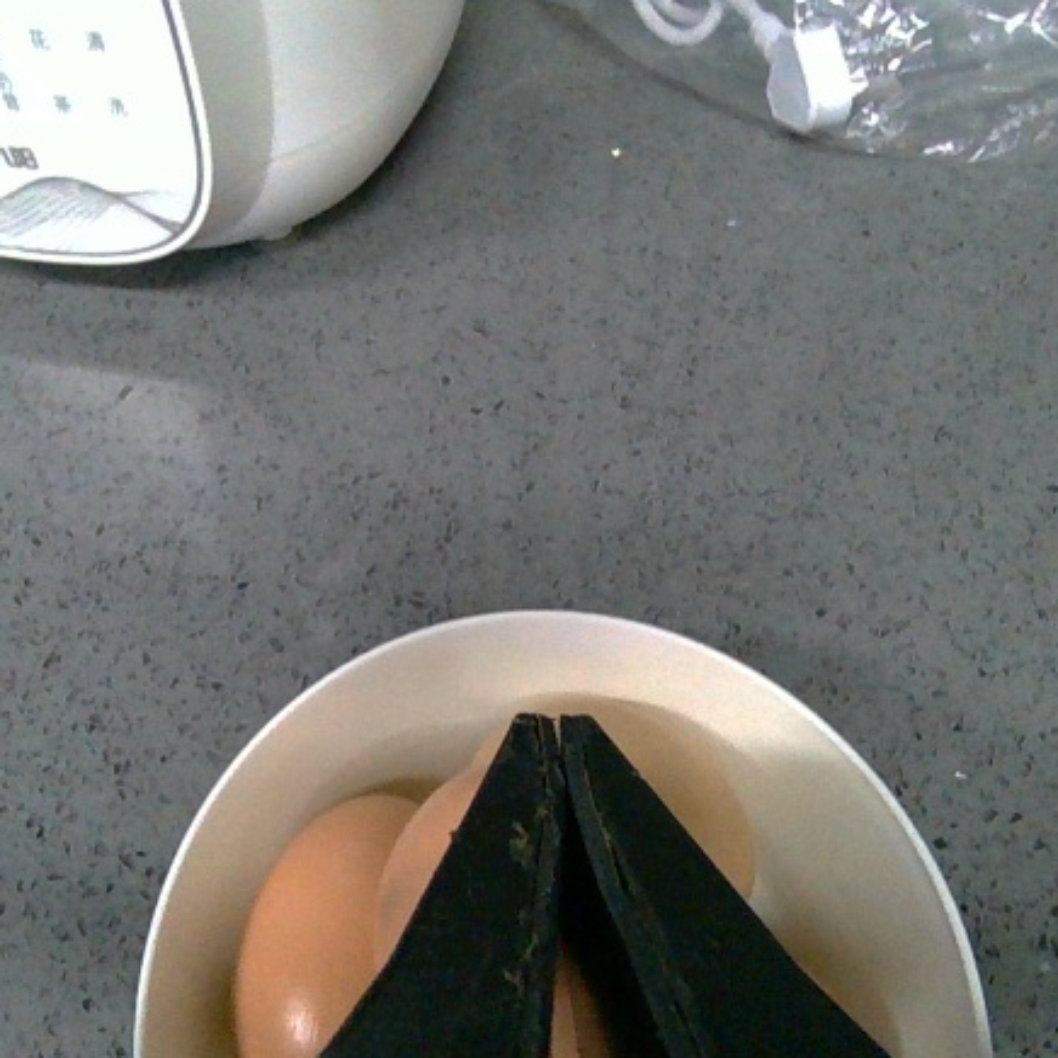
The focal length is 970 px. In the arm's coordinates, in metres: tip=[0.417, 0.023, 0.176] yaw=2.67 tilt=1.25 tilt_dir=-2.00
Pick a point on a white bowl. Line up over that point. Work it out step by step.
White bowl: pixel (852, 894)
Going straight down, the gripper lands at: (554, 1015)
Offset right in the image: about 0.049 m
Offset up in the image: about 0.008 m
Image right, in the arm's axes = (cos(yaw), sin(yaw)) = (cos(2.67), sin(2.67)) = (-0.891, 0.454)
Image up, in the arm's axes = (-sin(yaw), cos(yaw)) = (-0.454, -0.891)
Move = offset right * image right + offset up * image up = 0.049 * (-0.891, 0.454) + 0.008 * (-0.454, -0.891) = (-0.047, 0.015) m
Goal = tip + move = (0.417, 0.023) + (-0.047, 0.015) = (0.370, 0.038) m
Length of the move = sqrt((-0.047)^2 + 0.015^2) = 0.049 m
Lined up to begin with (within 0.02 m)? 0.049 >= 0.02, so no
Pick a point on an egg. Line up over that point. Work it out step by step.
Egg: pixel (309, 942)
Going straight down, the gripper lands at: (554, 1015)
Offset right in the image: about -0.037 m
Offset up in the image: about 0.000 m
Image right, in the arm's axes = (cos(yaw), sin(yaw)) = (cos(2.67), sin(2.67)) = (-0.891, 0.454)
Image up, in the arm's axes = (-sin(yaw), cos(yaw)) = (-0.454, -0.891)
Move = offset right * image right + offset up * image up = -0.037 * (-0.891, 0.454) + 0.000 * (-0.454, -0.891) = (0.033, -0.017) m
Goal = tip + move = (0.417, 0.023) + (0.033, -0.017) = (0.450, 0.006) m
Length of the move = sqrt(0.033^2 + (-0.017)^2) = 0.037 m
Lined up to begin with (within 0.02 m)? 0.037 >= 0.02, so no
